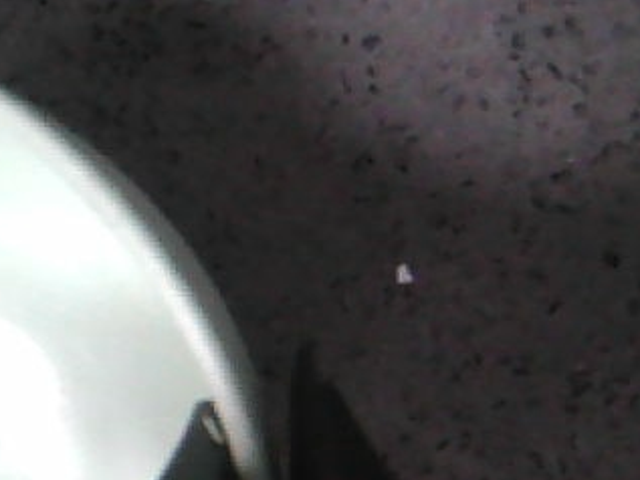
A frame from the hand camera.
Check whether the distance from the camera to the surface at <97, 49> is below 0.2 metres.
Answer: yes
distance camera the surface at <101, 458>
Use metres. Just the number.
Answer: 0.150
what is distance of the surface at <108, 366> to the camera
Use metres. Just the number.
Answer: 0.146
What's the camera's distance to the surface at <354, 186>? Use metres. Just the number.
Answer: 0.155
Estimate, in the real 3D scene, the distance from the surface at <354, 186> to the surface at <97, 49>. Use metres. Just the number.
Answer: 0.047
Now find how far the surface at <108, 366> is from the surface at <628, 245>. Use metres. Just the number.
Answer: 0.079
